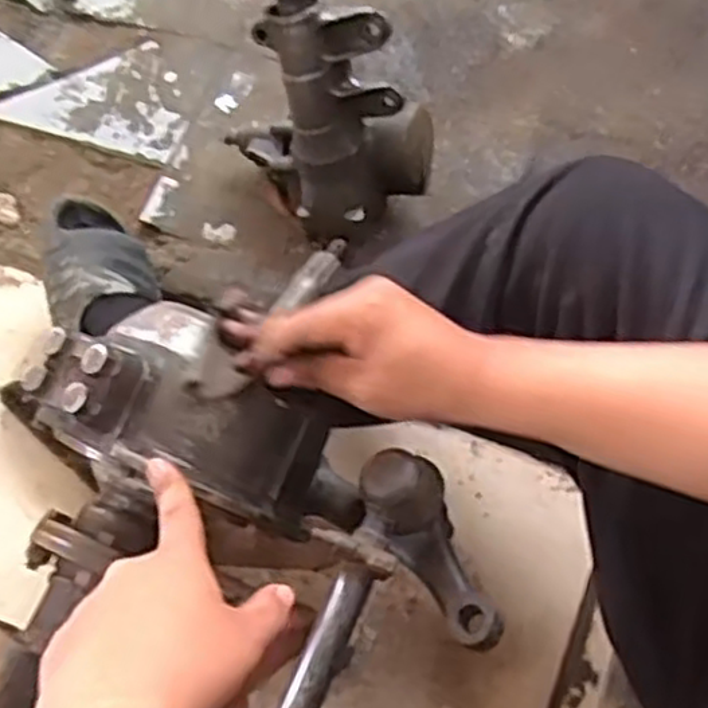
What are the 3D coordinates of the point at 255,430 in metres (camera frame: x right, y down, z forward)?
(-0.060, 0.046, 0.551)

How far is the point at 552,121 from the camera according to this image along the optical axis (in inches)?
39.37

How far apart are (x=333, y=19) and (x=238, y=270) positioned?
0.951 feet

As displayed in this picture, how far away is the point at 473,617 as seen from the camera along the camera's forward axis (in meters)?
0.528

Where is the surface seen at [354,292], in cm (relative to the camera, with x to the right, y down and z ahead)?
(0.0, -3.8, 54.2)

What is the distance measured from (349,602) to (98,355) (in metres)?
0.201

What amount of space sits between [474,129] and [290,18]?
297 millimetres

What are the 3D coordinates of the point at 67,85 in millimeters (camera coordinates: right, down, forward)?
(-347, -326, 1062)

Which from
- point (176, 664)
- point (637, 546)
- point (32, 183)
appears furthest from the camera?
point (32, 183)

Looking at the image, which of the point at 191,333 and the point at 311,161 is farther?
the point at 311,161

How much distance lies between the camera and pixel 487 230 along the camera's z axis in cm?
66.2

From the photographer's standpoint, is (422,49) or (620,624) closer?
(620,624)

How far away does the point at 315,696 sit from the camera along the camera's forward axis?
1.633ft

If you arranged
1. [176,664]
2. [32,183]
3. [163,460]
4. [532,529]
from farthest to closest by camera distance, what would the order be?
[32,183]
[532,529]
[163,460]
[176,664]

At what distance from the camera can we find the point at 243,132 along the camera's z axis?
95.9 cm

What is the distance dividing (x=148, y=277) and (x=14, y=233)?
211 millimetres

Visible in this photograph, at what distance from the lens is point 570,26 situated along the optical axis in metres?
1.041

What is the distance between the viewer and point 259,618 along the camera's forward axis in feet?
1.440

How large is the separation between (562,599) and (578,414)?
36.7 centimetres

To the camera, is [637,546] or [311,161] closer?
[637,546]

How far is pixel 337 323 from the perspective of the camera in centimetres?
51.8

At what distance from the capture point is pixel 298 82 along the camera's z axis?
815mm

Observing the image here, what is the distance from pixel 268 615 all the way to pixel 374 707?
0.407 m
